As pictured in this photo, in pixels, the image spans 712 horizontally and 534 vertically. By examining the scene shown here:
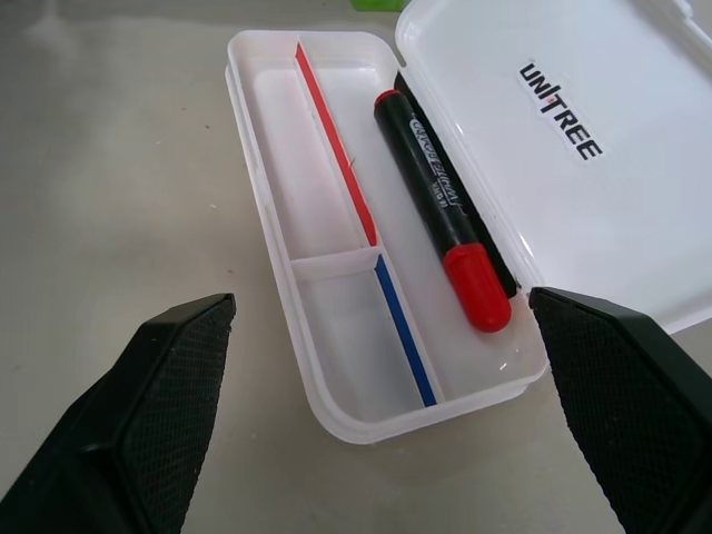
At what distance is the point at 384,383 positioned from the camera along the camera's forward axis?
150 millimetres

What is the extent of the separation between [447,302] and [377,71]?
0.133 metres

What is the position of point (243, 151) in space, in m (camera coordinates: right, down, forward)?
(-0.047, -0.051, 0.194)

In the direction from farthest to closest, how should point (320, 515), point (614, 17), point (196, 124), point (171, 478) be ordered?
point (196, 124), point (614, 17), point (320, 515), point (171, 478)

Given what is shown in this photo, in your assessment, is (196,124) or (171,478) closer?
(171,478)

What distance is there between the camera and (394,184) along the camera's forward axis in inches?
7.65

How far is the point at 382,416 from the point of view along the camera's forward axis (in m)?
0.143

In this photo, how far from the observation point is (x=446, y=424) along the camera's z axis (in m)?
0.147

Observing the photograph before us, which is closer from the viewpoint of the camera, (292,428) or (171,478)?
(171,478)

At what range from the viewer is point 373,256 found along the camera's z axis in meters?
0.161

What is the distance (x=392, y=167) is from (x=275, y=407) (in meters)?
0.117

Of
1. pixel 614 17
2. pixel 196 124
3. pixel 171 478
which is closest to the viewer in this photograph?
pixel 171 478

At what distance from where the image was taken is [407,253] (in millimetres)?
177

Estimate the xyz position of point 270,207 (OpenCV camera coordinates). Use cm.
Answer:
(-2.8, -2.1, 15.5)

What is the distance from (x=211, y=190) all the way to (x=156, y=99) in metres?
0.058

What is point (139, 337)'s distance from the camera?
0.234 feet

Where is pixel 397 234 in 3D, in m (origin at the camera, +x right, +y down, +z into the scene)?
(0.020, -0.014, 0.181)

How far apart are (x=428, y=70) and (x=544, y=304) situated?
0.152 meters

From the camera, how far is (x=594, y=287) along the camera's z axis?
14.6 centimetres

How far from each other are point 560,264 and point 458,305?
3.9 cm

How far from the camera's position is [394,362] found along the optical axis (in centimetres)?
15.5

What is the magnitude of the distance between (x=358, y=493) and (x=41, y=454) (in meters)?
0.096

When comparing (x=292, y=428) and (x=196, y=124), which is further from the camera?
(x=196, y=124)
